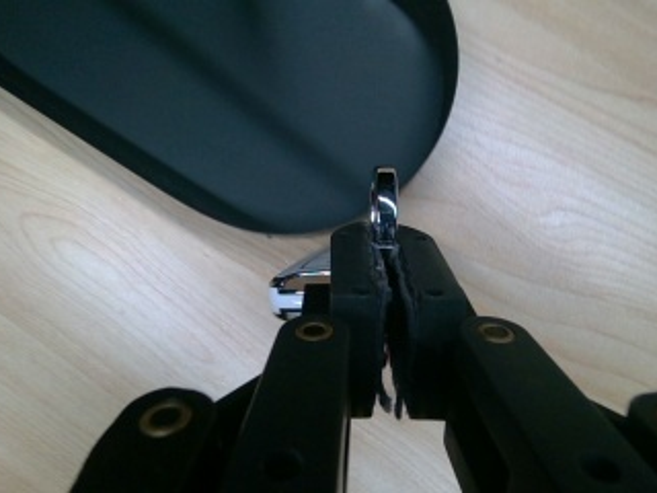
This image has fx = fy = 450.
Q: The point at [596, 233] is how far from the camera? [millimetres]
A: 214
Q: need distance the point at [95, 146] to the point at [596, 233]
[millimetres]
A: 250
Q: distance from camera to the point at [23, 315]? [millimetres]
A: 232
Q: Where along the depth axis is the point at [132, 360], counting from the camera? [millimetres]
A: 227
